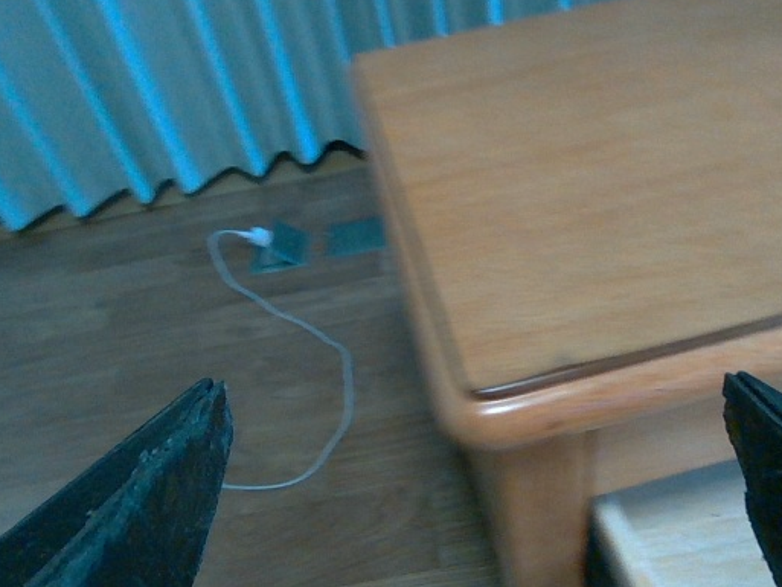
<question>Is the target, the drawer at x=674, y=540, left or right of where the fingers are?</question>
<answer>Going by the photo, right.</answer>
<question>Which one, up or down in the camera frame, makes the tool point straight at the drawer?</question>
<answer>Down, in the camera frame.</answer>
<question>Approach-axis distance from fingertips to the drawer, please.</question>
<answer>Approximately 129 mm.</answer>
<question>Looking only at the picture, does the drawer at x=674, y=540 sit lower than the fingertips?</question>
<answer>Yes.</answer>
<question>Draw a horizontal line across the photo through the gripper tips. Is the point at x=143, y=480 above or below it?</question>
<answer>In the photo, the point at x=143, y=480 is below the gripper tips.</answer>
